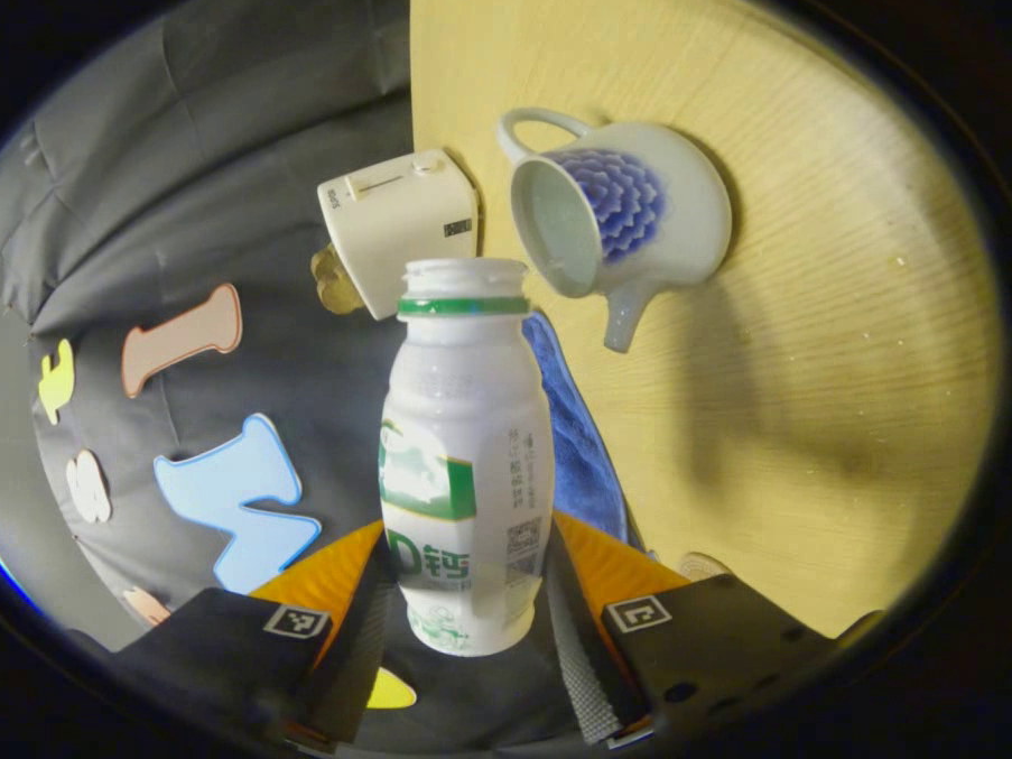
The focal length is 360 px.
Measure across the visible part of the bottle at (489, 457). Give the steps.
Physical size ~ 5.0 cm
Opposite edges: (379, 457), (553, 457)
Apparent size = 553 - 379 = 174 px
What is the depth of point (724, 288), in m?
0.144
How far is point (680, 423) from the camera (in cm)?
21.5
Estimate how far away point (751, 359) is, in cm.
14.1
